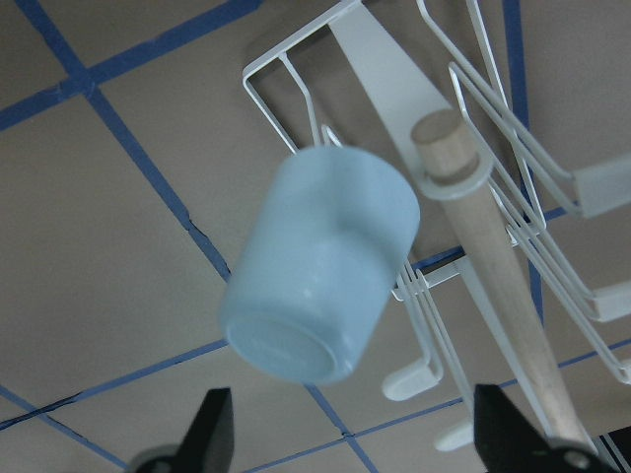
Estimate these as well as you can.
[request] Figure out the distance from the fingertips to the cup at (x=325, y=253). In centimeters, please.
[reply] 6.1 cm
